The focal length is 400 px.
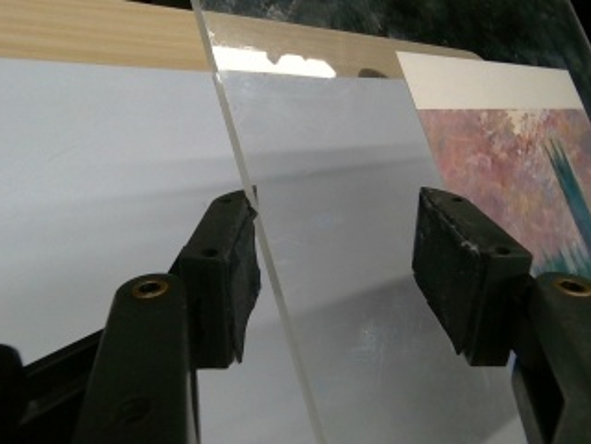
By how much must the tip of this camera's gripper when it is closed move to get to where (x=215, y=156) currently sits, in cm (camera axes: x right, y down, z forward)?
(-5.8, -3.6, 14.1)

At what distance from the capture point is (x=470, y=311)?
3.17 inches

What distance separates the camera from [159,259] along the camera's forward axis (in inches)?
7.85

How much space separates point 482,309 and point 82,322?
6.28 inches

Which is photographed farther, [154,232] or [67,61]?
[67,61]

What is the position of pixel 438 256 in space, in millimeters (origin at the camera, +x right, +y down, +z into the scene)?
(34, 8, 94)

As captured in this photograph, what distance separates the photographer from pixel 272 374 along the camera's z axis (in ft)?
0.622

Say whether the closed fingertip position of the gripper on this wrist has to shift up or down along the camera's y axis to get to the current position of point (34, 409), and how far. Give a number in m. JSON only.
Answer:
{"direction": "down", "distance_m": 0.033}

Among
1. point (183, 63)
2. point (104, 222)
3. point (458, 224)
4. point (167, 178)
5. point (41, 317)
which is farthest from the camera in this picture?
point (183, 63)

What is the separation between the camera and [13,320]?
16.2 cm

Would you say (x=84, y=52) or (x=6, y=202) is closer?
(x=6, y=202)

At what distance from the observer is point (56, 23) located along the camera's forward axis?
0.282 meters

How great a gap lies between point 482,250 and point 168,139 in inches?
8.14

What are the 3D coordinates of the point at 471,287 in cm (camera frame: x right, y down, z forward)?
(3.5, 1.3, 7.9)

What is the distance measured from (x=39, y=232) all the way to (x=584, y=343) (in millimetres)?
204

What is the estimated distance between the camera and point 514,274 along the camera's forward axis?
7.5 cm

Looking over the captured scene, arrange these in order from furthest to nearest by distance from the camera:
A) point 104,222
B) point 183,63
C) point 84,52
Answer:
point 183,63, point 84,52, point 104,222

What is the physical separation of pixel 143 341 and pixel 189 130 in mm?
209

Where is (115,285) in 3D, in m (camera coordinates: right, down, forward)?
(-0.082, 0.029, 0.185)

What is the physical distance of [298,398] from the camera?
18.8cm

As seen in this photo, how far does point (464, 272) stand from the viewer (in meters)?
0.082

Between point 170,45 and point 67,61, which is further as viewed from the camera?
point 170,45

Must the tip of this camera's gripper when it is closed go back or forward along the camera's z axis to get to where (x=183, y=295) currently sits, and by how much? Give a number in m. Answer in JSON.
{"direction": "back", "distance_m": 0.035}

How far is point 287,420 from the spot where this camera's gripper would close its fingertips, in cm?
12.0

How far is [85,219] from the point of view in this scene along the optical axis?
0.196 metres

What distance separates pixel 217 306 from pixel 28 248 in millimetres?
142
